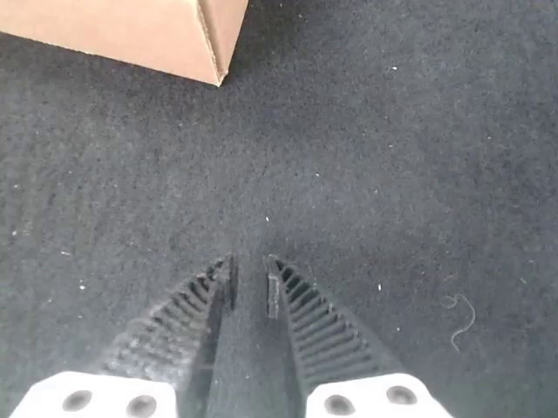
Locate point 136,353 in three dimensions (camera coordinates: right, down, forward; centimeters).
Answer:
(-3.1, 3.4, 9.0)

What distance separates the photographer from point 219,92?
5.73 inches

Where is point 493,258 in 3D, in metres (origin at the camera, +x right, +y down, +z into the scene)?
(0.074, 0.018, 0.134)

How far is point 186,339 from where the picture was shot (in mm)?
94

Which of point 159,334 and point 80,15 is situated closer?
point 159,334

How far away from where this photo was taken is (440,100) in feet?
0.472

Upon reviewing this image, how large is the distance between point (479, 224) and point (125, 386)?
4.67 inches

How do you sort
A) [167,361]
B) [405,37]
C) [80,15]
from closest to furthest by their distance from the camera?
[167,361] < [80,15] < [405,37]

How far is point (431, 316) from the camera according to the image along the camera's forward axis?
0.131 m

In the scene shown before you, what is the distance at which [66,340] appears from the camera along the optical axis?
13.1cm

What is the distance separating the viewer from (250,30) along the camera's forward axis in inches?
5.96

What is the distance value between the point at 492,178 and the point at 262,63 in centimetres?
9.2

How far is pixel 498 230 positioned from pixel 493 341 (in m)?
0.037

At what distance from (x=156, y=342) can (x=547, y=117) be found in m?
0.149

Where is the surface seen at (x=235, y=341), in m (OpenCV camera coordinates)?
(-0.013, 0.045, 0.131)

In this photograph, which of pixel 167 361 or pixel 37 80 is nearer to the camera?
pixel 167 361

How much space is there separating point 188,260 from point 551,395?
125mm

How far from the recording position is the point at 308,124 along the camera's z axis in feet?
0.471

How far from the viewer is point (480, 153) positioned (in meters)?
0.140

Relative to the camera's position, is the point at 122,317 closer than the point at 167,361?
No

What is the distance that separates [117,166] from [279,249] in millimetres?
65

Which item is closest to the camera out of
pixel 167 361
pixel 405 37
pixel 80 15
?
pixel 167 361

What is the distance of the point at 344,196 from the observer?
13.9 cm
